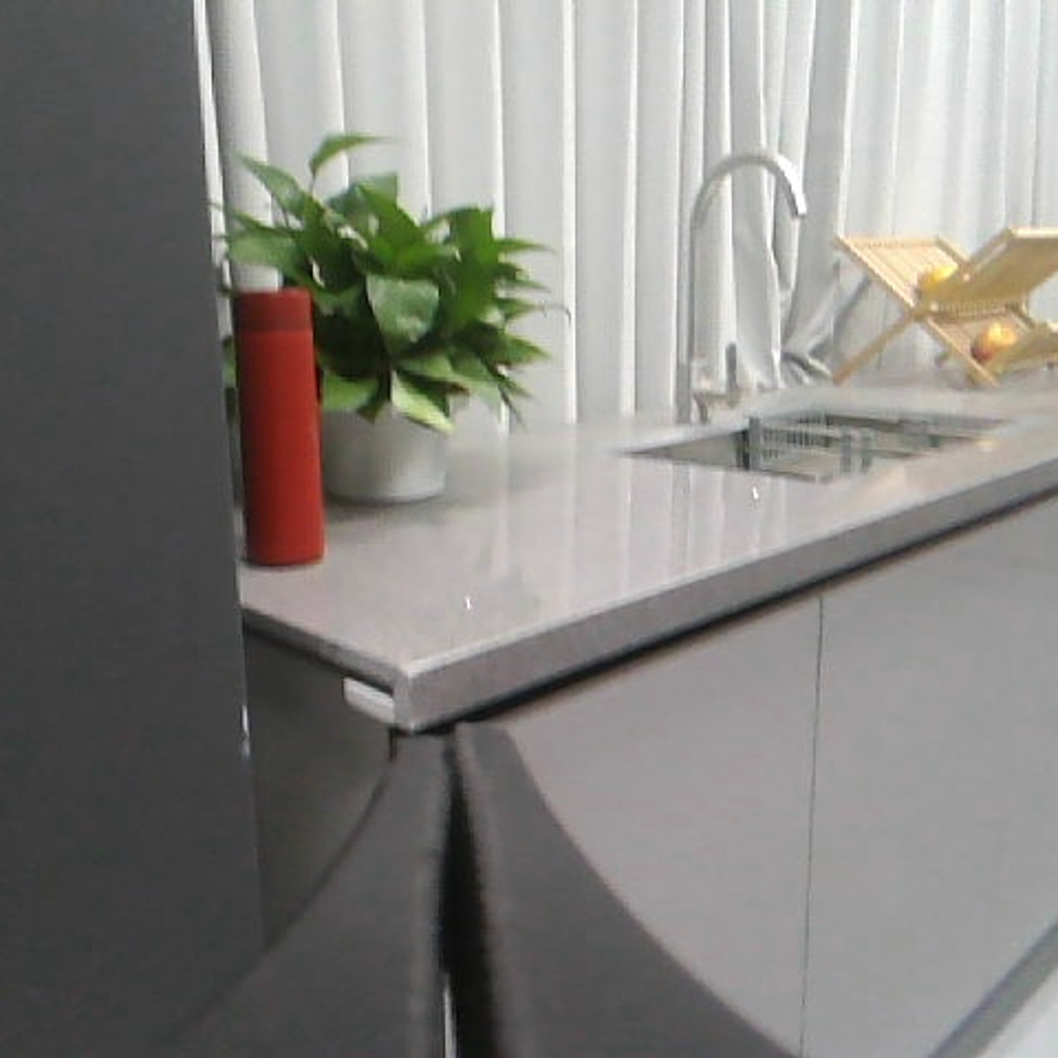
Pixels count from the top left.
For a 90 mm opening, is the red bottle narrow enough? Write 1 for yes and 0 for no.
1
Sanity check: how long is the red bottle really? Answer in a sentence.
It comes to about 236 mm.
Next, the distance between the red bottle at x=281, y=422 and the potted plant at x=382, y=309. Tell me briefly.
Close to 194 mm.
